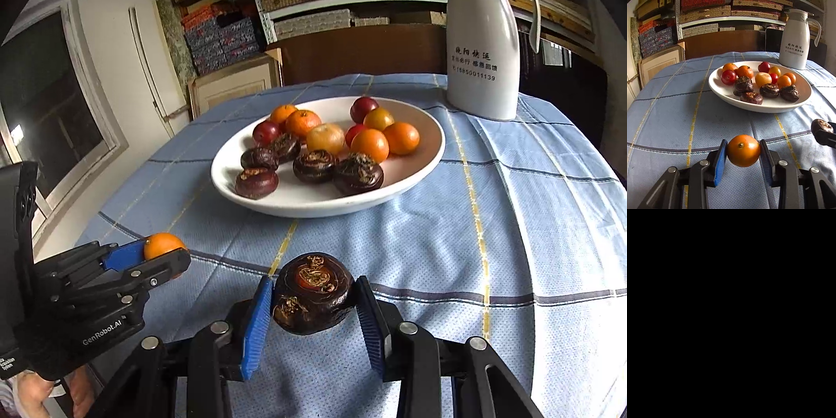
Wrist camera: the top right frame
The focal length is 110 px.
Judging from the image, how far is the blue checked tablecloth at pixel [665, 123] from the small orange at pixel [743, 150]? As the crow flies, the blue checked tablecloth at pixel [665, 123] to the small orange at pixel [743, 150] is 0.18 metres.
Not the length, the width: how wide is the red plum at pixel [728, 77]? The red plum at pixel [728, 77] has a width of 0.04 metres.
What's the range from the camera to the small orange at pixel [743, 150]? The range from the camera to the small orange at pixel [743, 150] is 0.10 metres.
